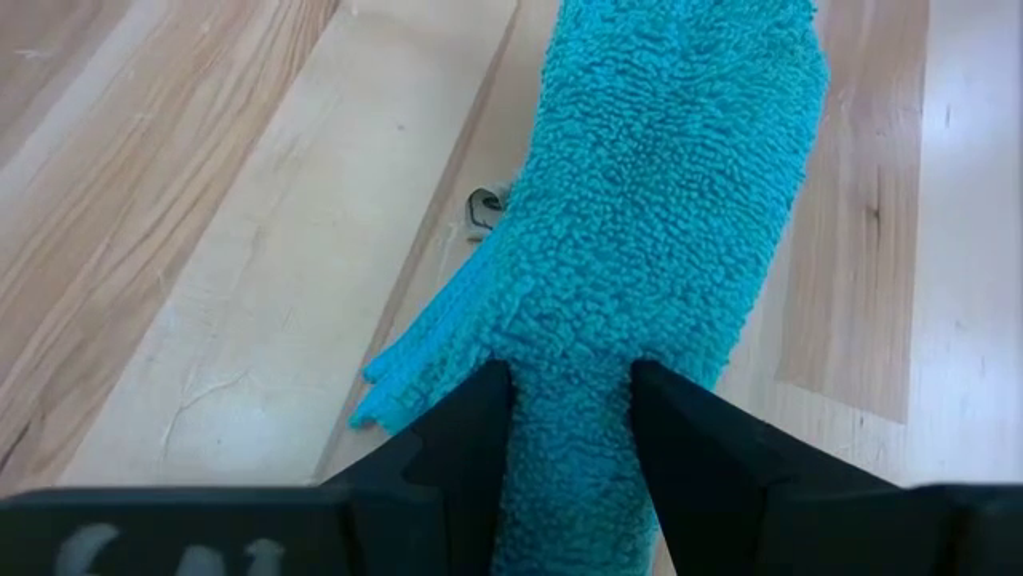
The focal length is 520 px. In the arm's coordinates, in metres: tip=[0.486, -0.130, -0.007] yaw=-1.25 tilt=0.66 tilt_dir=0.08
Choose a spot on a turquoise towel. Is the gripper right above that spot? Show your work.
Turquoise towel: pixel (613, 274)
Where the gripper would land: (563, 383)
Gap right in the picture ~ 0.007 m
Gap up in the picture ~ 0.021 m
Picture right, in the arm's axes = (cos(yaw), sin(yaw)) = (cos(-1.25), sin(-1.25)) = (0.315, -0.949)
Picture up, in the arm's axes = (-sin(yaw), cos(yaw)) = (0.949, 0.315)
Move = gap right * picture right + gap up * picture up = 0.007 * (0.315, -0.949) + 0.021 * (0.949, 0.315) = (0.022, 0.000) m
Target = tip + move = (0.486, -0.130) + (0.022, 0.000) = (0.508, -0.130) m
Distance to move = sqrt(0.022**2 + 0.000**2) = 0.022 m
Lined up (within 0.02 m)? 0.022 >= 0.02, so no
